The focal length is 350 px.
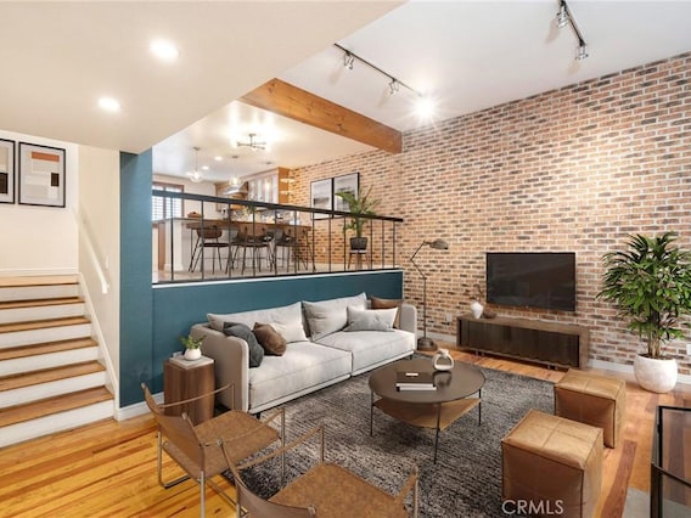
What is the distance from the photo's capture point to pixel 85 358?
3451 mm

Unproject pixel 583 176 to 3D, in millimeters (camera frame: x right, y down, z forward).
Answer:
(3030, -1047, 4490)

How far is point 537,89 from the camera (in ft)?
15.4

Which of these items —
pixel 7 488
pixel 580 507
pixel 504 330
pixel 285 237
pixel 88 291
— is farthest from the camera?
pixel 285 237

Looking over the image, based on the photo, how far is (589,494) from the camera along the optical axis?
1.83 m

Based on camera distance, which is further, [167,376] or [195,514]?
[167,376]

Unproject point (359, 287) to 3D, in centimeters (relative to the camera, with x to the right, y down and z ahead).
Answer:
(22, 44, 545)

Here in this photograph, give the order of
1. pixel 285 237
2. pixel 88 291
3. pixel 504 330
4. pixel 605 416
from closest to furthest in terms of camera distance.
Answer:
pixel 605 416, pixel 88 291, pixel 504 330, pixel 285 237

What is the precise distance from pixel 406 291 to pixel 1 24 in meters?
5.76

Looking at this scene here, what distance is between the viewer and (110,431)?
2888mm

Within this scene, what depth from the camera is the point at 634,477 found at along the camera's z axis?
2304mm

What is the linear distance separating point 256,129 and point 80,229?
314cm

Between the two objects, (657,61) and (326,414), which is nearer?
(326,414)

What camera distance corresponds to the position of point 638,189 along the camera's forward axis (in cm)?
412

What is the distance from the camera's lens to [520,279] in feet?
16.2

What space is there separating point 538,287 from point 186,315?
4383mm

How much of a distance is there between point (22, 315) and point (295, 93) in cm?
391

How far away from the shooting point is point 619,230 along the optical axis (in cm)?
423

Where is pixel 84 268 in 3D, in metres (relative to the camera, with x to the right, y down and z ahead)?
(-3.12, 0.11, 4.20)

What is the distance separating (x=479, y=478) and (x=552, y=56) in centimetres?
428

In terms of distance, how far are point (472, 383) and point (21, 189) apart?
20.4 ft

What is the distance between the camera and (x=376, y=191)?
6.85m

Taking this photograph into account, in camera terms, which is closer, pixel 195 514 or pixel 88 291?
pixel 195 514
